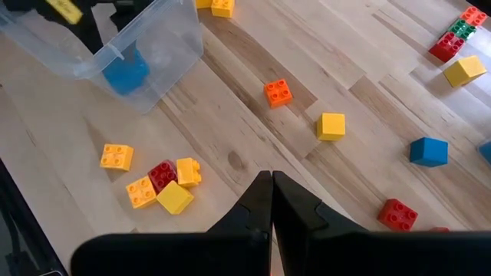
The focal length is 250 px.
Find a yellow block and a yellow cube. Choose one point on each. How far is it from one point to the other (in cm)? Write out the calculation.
Yellow block: pixel (464, 71), depth ≈ 34.8 cm
Yellow cube: pixel (331, 130), depth ≈ 32.5 cm
Gap across the image ≈ 21.3 cm
Depth gap = 34.8 - 32.5 = 2.3 cm
Total distance = √(gap across the image² + depth gap²) = √(21.3² + 2.3²) = 21.4 cm
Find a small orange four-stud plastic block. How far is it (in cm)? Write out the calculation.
Location: (277, 90)
Opposite edges: (274, 82), (282, 105)
Apparent size = √((282 - 274)² + (105 - 82)²) = 24 px
True size ≈ 3.6 cm
Depth = focal length · true size / apparent size = 250 · 3.6 / 24 = 37.5 cm
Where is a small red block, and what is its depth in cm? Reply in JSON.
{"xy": [397, 217], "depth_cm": 29.8}
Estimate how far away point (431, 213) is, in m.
0.32
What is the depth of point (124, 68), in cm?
26.6
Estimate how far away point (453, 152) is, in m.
0.34
